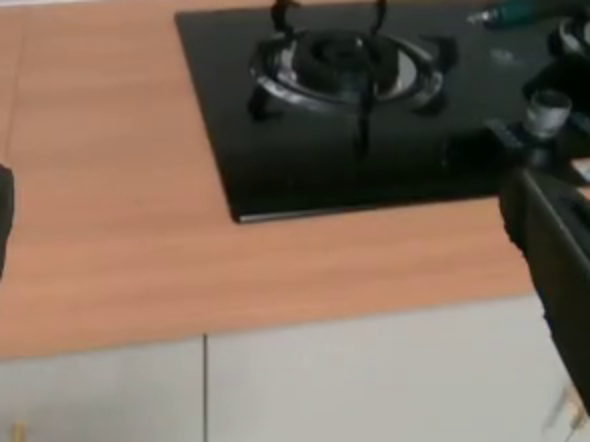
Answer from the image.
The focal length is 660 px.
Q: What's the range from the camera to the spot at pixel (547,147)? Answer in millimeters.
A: 658mm.
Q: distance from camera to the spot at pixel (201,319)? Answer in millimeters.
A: 459mm.
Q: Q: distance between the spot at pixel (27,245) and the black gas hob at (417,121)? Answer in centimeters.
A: 39.8cm.
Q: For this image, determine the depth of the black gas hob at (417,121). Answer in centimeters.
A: 67.7cm.
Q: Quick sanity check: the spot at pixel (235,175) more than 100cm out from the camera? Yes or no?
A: No.
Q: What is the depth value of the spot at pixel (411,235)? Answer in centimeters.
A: 55.2cm.
